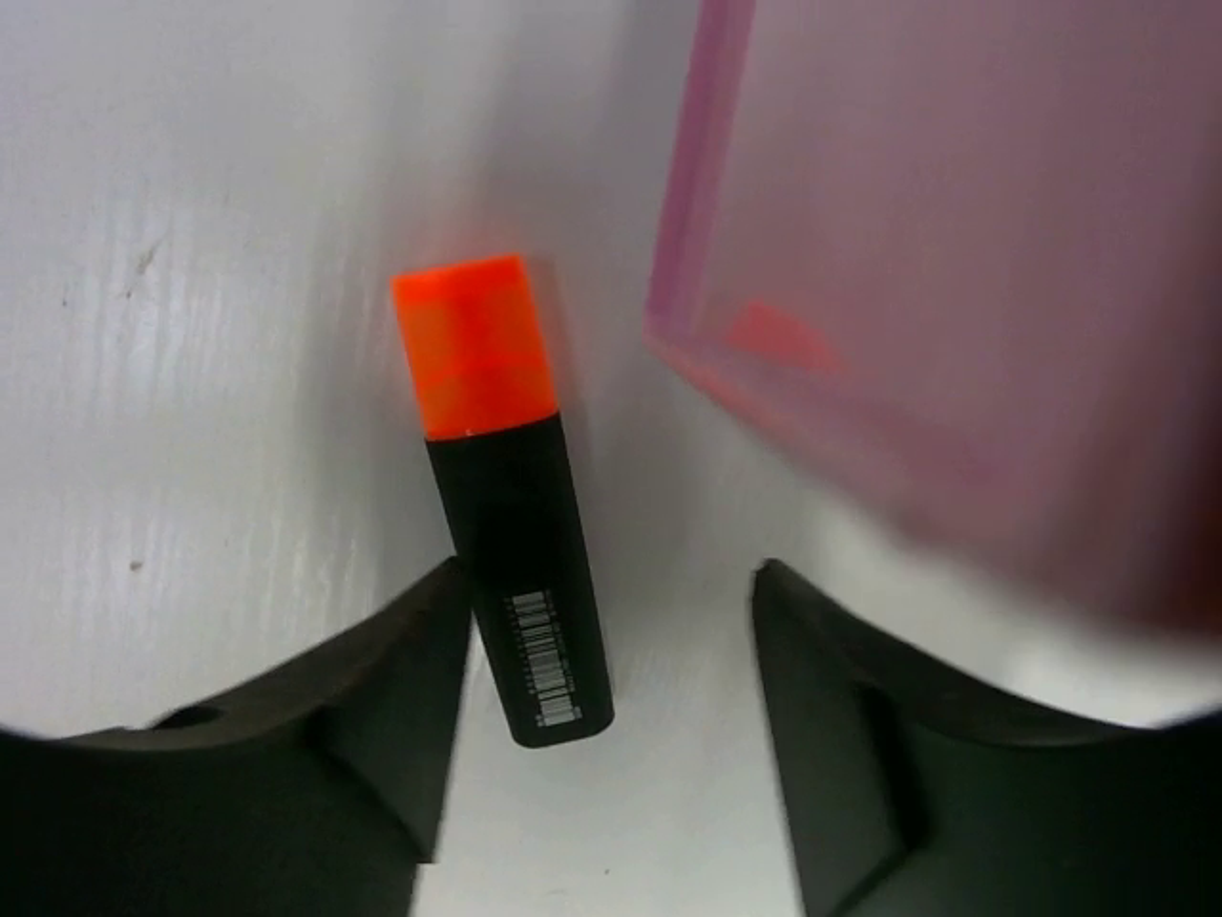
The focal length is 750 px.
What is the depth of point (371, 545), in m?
0.164
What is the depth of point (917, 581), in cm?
17.7
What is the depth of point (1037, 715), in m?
0.075
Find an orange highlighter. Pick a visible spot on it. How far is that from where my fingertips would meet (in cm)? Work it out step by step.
Where the fingertips would meet: pixel (610, 577), depth ≈ 14.9 cm
Orange highlighter: pixel (472, 342), depth ≈ 14.2 cm
Forward = object depth − fingertip depth = 14.2 − 14.9 = -0.7 cm
Right of the fingertips ≈ -2.6 cm
Down from the fingertips ≈ -4.5 cm
Straight-line distance = √(forward² + right² + down²) = √((-0.7)² + (-2.6)² + (-4.5)²) = 5.2 cm
